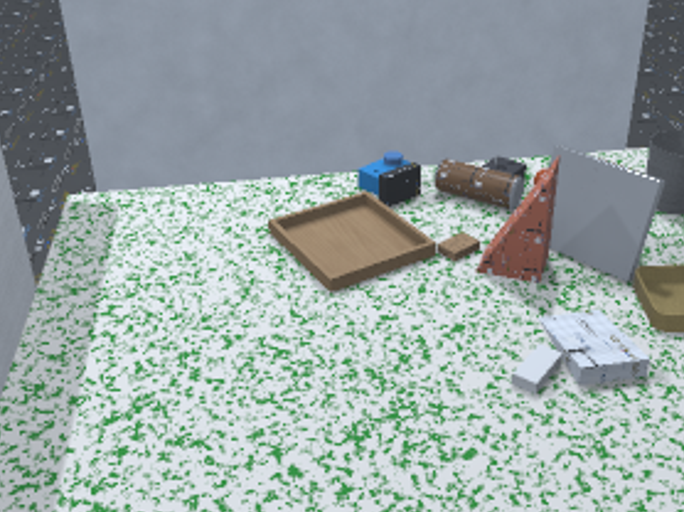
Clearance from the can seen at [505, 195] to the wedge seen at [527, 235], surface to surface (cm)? 9.5
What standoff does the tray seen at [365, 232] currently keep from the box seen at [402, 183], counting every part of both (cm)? 1.4
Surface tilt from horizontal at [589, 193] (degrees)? 72
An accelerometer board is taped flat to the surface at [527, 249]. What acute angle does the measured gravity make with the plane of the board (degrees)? 0
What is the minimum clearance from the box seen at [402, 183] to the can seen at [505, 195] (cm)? 2.1
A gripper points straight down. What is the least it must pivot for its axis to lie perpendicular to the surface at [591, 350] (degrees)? 11
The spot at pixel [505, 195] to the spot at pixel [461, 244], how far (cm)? 13.6
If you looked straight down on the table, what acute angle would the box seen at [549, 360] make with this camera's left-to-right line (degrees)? 52
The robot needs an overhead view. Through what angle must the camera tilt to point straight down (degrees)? 58
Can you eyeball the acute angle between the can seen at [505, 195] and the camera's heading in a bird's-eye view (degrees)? 56
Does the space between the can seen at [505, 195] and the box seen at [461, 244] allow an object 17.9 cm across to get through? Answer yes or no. No
